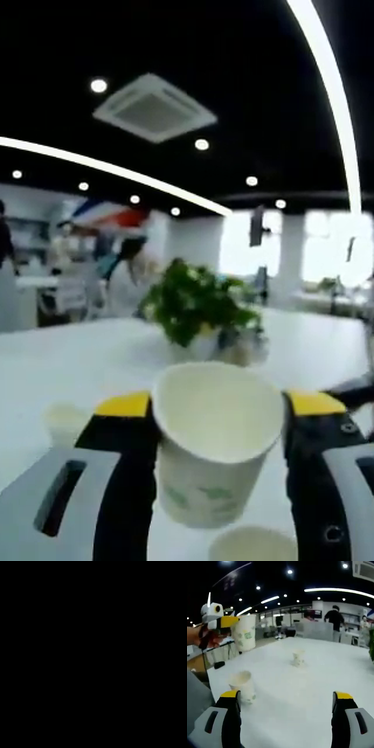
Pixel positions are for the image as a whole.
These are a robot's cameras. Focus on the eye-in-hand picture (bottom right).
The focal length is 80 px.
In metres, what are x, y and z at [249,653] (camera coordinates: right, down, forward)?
(-0.273, -0.009, 0.703)

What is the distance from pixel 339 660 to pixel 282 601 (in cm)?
612.8

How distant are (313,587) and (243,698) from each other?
4221 mm

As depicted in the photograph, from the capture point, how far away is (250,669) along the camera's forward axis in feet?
1.461

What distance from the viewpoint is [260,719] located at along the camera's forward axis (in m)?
0.172

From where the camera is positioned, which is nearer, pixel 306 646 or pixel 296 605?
pixel 306 646

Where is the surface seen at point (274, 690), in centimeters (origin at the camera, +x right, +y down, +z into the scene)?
(-2.4, 13.5, 28.4)

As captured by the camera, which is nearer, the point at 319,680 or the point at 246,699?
the point at 246,699

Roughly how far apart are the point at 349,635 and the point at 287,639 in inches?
87.22

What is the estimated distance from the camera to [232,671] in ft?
1.402

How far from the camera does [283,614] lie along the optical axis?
18.631 feet

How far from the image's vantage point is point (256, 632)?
17.275ft

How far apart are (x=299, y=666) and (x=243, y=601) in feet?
17.370

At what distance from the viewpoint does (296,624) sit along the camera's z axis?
242.2 cm

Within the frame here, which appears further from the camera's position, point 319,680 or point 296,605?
point 296,605

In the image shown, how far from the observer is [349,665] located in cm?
37.6

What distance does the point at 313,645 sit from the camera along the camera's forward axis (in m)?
0.790

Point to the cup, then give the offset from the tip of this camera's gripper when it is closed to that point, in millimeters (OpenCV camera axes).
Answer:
[245, 685], offset (-106, 17, 53)
